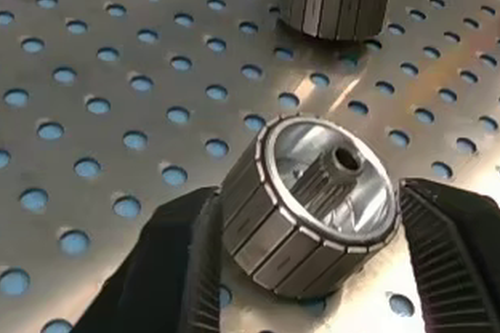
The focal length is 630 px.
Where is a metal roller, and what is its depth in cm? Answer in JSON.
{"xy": [310, 196], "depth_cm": 13.8}
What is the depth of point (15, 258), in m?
0.14
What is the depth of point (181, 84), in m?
0.19
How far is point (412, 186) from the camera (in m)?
0.10
